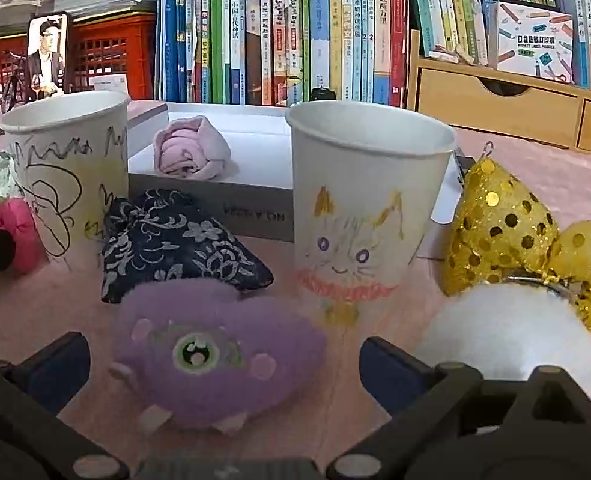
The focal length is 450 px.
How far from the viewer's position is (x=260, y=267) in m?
0.211

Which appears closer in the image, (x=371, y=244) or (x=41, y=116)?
(x=371, y=244)

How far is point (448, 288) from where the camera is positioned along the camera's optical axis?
22.4 centimetres

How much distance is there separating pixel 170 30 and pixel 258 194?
0.455 metres

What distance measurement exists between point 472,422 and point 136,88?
643 millimetres

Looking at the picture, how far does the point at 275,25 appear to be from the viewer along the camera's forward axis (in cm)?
59.0

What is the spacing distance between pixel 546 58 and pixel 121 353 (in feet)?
2.025

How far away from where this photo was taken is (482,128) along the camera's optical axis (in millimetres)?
553

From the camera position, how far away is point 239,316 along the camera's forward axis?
0.152 m

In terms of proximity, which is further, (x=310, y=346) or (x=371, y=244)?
(x=371, y=244)

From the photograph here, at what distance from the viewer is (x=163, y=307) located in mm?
157

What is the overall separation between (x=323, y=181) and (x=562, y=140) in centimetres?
52.4

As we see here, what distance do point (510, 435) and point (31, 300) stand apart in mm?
224

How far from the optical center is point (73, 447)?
0.187 ft

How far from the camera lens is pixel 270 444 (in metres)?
0.146

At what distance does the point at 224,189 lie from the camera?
0.848 ft

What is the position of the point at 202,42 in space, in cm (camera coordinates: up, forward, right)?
(28.6, 59.4, -12.7)

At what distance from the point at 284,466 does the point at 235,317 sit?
0.097 meters

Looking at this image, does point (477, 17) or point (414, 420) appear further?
point (477, 17)

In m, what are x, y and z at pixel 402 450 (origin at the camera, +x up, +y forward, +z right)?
(-0.033, 0.064, 0.018)

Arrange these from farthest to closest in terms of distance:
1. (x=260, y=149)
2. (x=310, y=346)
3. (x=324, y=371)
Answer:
1. (x=260, y=149)
2. (x=324, y=371)
3. (x=310, y=346)

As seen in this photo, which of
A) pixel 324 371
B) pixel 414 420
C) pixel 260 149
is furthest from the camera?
pixel 260 149

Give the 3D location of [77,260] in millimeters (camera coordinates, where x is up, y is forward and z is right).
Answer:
(-12, 229, -121)
